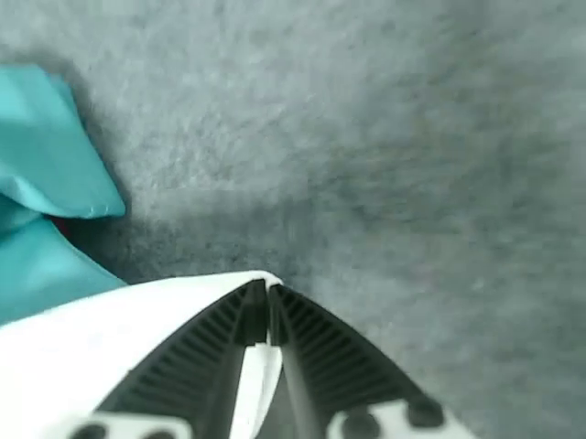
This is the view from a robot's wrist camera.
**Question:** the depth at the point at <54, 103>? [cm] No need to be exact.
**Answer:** 18 cm.

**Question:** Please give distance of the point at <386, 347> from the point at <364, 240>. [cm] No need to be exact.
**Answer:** 4 cm.

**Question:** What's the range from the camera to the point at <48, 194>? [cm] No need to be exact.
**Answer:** 16 cm.

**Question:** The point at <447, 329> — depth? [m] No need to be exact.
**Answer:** 0.16 m.

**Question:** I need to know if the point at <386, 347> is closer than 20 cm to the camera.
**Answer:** Yes.

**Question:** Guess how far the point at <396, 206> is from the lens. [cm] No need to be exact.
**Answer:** 16 cm.

